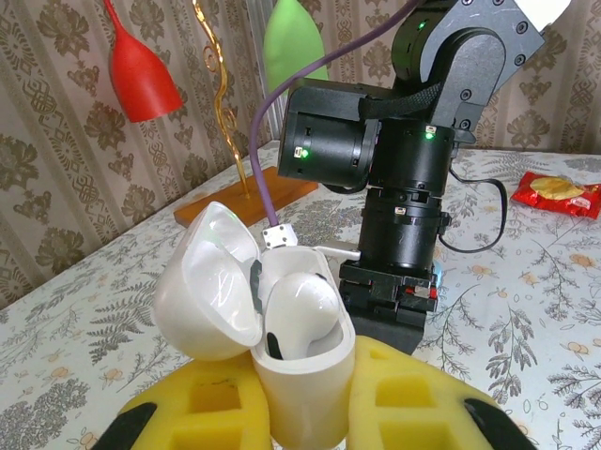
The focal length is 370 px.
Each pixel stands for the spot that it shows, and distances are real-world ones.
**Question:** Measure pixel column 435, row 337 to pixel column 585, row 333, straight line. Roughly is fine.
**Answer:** distance from pixel column 435, row 337 to pixel column 585, row 333 is roughly 12 centimetres

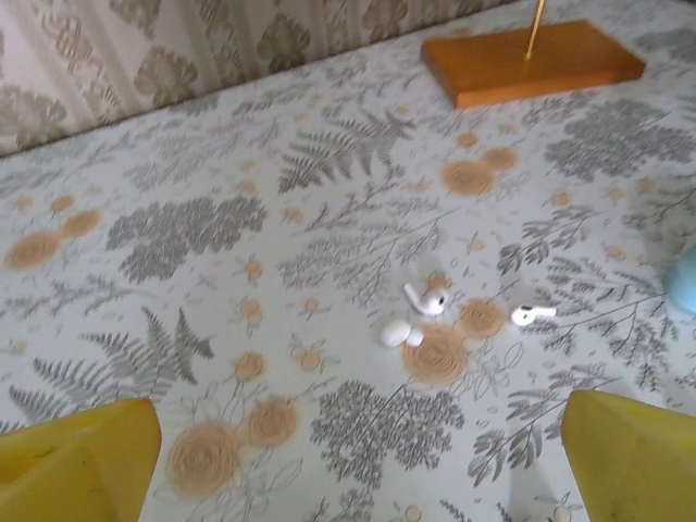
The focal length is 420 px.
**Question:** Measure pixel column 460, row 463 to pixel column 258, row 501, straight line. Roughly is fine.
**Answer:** distance from pixel column 460, row 463 to pixel column 258, row 501 is roughly 11 centimetres

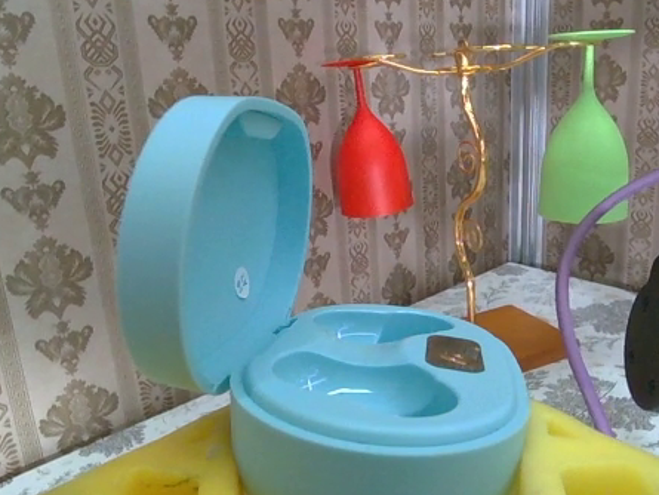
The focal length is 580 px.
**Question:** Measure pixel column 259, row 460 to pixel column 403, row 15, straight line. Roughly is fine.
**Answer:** distance from pixel column 259, row 460 to pixel column 403, row 15 is roughly 73 centimetres

